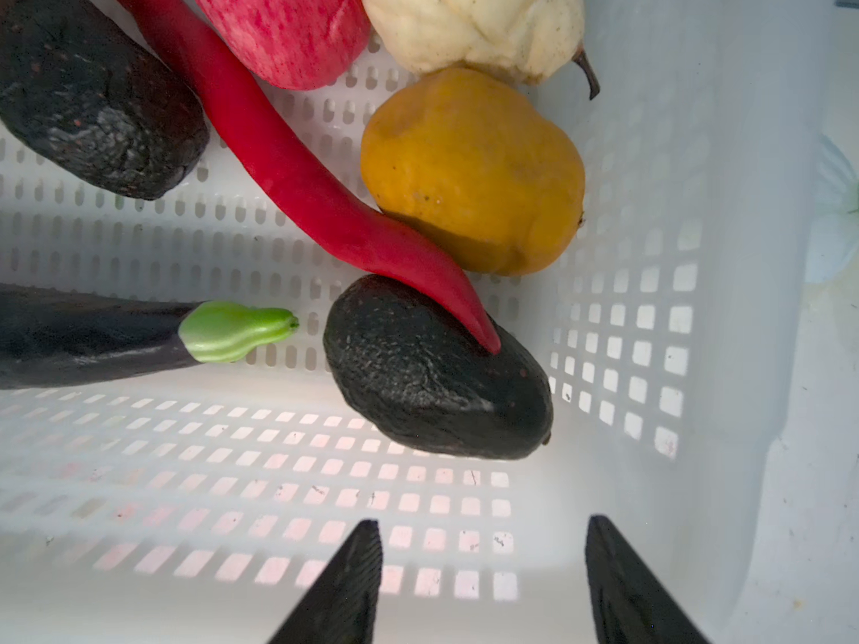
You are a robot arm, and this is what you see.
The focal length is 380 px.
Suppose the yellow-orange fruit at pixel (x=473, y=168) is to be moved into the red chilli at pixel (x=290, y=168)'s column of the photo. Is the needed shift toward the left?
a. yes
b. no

a

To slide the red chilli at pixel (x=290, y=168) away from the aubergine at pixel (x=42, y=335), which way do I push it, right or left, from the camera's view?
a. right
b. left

a

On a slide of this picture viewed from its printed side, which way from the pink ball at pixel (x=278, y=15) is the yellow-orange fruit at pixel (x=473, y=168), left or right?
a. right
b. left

a

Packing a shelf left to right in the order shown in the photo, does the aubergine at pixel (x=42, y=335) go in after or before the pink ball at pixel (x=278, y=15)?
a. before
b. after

a

